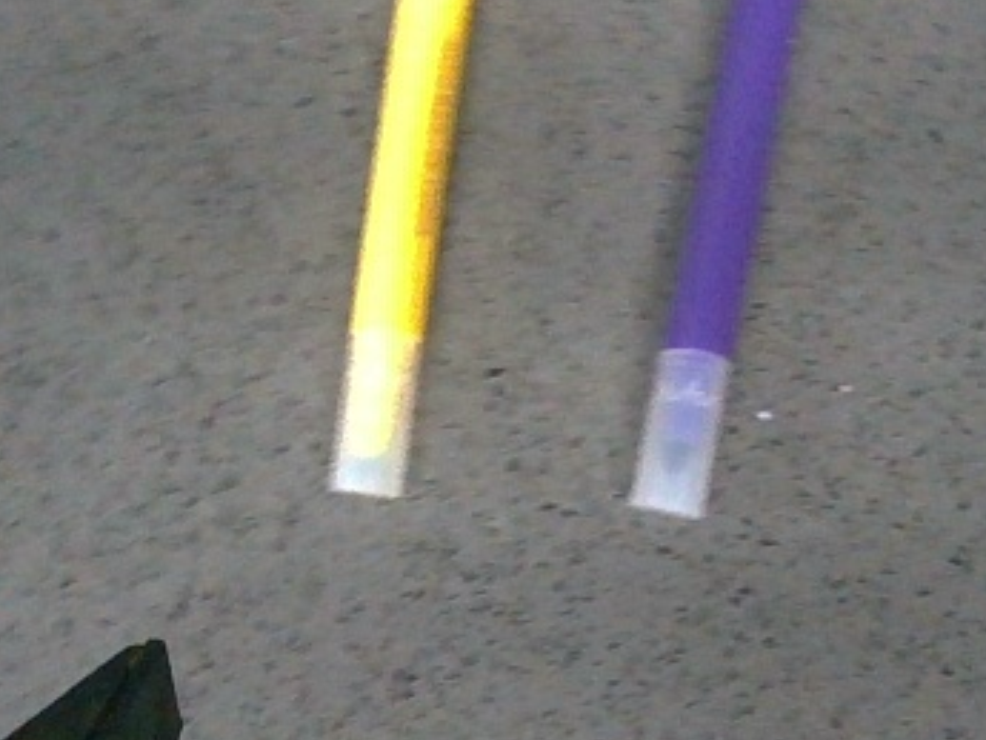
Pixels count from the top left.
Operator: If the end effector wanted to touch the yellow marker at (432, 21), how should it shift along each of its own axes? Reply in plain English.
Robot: The TCP reaches the yellow marker after a tool-frame translation of 1.1 inches left, 1.0 inches up and 7.4 inches forward.
